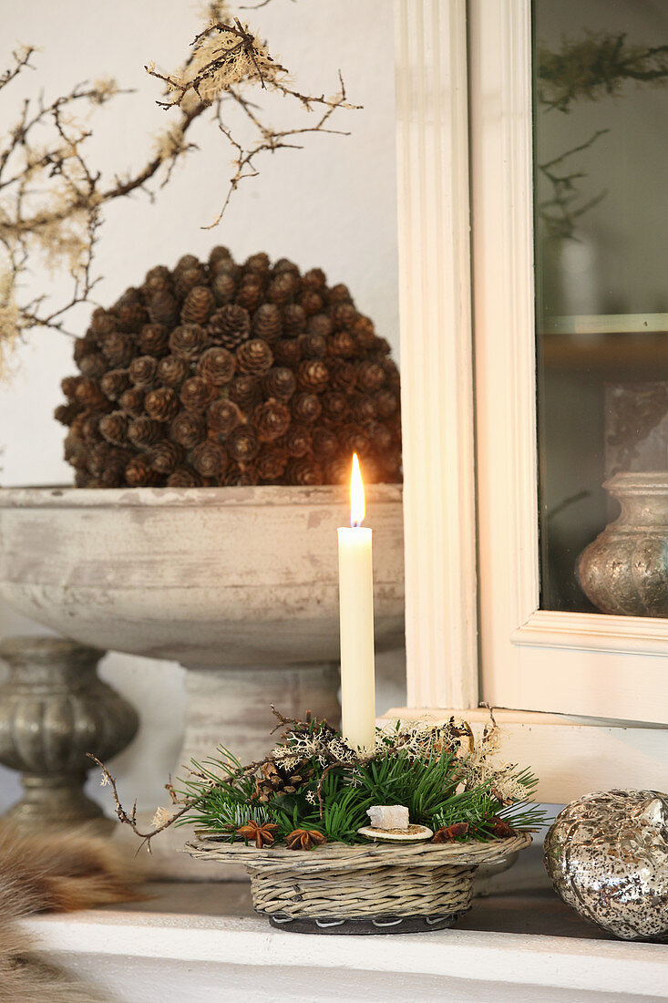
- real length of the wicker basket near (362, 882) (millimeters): 197
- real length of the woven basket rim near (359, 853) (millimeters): 200
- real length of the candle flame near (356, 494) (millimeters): 44
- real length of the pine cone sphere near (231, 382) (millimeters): 278
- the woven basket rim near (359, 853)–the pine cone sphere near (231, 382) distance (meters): 0.50
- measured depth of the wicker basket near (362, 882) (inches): 37
